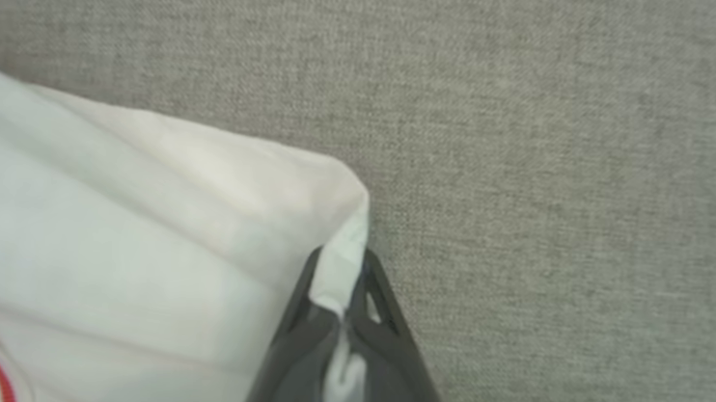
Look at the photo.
### what depth is the point at (688, 197) at
Use cm. Just the number.
11.9

### Does the camera see the point at (655, 307) from a shorter distance than the point at (18, 285)? Reply YES or NO.
NO

### From the camera's point of view, is the point at (380, 216) more than 6 cm away? Reply YES or NO.
YES

### Estimate depth: the point at (568, 382). Use cm. Just the number.
11.3

### Compute the depth of the point at (74, 181) in camera coordinates. Use cm. Just the number.
9.7

### Estimate the distance from the camera to the point at (530, 275). Use cm. Just the number.
11.3

